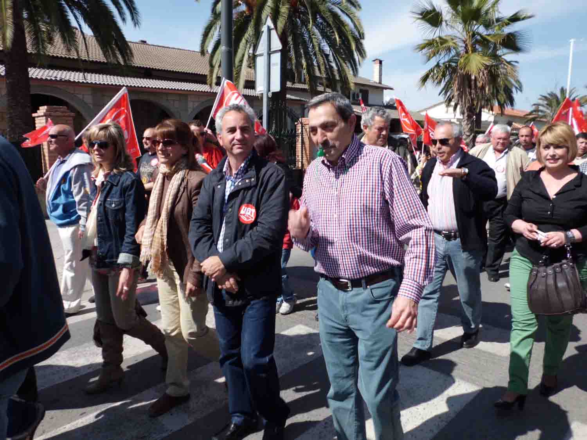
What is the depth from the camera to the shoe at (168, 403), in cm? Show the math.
Edges: (148, 415), (189, 393)
Physical size parallel to the image plane ≈ 27.4 cm
Size in the image = sqrt((189 - 148)^2 + (415 - 393)^2) = 47 px
Focal length ≈ 440 px
Distance from the camera = focal length * physical size / size in the image = 440 * 27.4 / 47 = 256.5 cm
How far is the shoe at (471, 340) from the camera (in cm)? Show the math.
Edges: (478, 330), (462, 347)
Physical size parallel to the image plane ≈ 18.6 cm
Size in the image = sqrt((478 - 462)^2 + (347 - 330)^2) = 23 px
Distance from the camera = focal length * physical size / size in the image = 440 * 18.6 / 23 = 355.8 cm
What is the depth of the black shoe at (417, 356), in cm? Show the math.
Edges: (401, 364), (429, 351)
Physical size parallel to the image plane ≈ 22.4 cm
Size in the image = sqrt((429 - 401)^2 + (364 - 351)^2) = 31 px
Distance from the camera = focal length * physical size / size in the image = 440 * 22.4 / 31 = 317.9 cm
